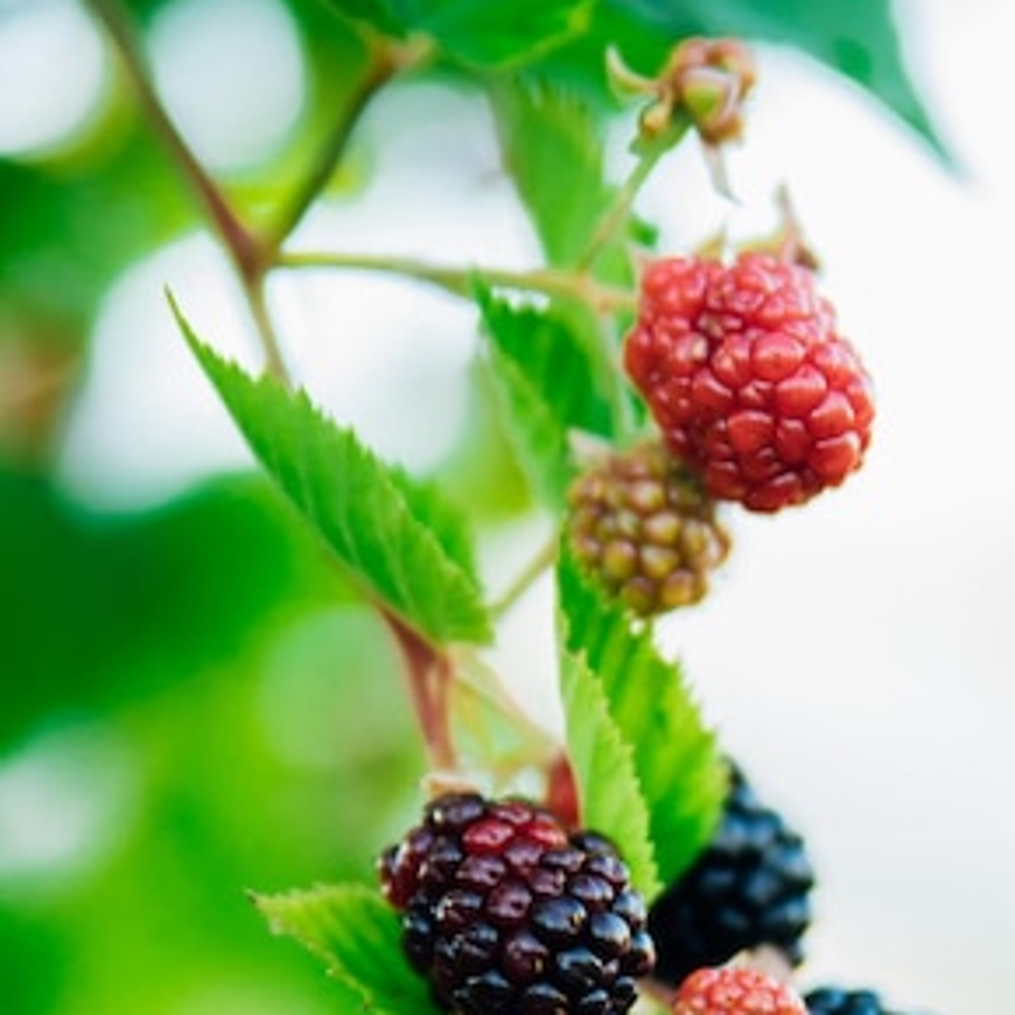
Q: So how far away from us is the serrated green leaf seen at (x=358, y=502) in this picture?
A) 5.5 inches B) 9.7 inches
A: B
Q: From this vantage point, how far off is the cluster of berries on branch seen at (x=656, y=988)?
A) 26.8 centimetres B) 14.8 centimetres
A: A
